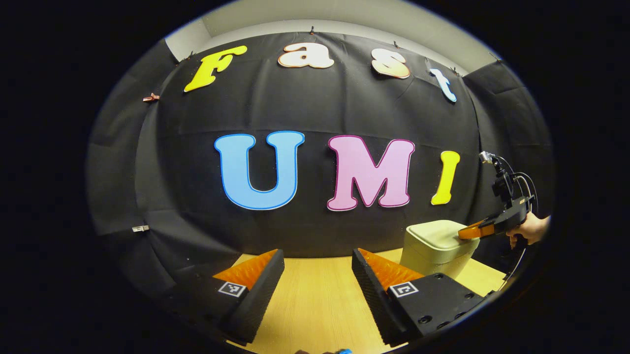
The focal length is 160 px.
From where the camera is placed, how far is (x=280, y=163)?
0.526 meters

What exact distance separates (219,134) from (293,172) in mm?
327

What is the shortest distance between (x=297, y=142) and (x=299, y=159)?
0.226 ft

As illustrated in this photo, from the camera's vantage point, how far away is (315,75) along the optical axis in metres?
0.517

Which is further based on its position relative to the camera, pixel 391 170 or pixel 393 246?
pixel 393 246

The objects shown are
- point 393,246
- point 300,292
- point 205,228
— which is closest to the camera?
point 300,292

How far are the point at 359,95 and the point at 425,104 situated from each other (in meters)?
0.362

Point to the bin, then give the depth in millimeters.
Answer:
(435,248), 250 millimeters

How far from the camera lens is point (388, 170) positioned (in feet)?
1.873

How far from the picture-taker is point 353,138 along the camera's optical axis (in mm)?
541

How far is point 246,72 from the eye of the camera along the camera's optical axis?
475 millimetres

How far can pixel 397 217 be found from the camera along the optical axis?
0.616 metres

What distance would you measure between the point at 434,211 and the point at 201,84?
1.303 meters

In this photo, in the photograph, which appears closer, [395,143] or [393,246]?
[395,143]

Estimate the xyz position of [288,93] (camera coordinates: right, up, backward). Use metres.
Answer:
(-0.104, 0.382, -0.514)

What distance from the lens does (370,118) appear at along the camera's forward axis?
542 mm

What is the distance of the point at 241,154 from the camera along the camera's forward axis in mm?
497

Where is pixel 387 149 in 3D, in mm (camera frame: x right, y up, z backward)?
(276, 136, -557)
